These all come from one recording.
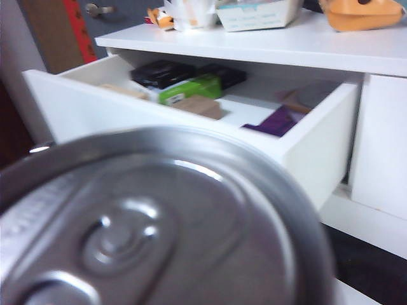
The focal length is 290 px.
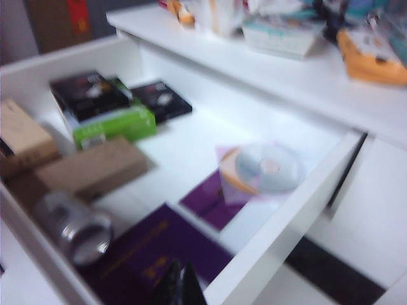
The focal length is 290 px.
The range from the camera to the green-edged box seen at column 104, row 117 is 52.2 cm.
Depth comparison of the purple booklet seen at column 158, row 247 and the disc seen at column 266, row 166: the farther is the disc.
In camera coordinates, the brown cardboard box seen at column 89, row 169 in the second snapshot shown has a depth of 44.5 cm.
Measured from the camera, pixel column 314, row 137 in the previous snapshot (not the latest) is 30.0 cm away.
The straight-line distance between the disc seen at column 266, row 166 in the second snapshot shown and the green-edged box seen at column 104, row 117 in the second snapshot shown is 30.2 cm.
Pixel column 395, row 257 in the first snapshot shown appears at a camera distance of 42.3 cm.
